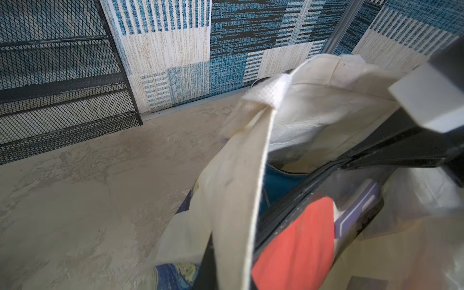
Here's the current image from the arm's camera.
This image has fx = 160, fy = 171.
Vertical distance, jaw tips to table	24.6 centimeters
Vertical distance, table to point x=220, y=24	17.8 centimeters
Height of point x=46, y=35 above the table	19.6 centimeters
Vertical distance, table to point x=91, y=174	0.0 centimeters
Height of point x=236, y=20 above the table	18.2 centimeters
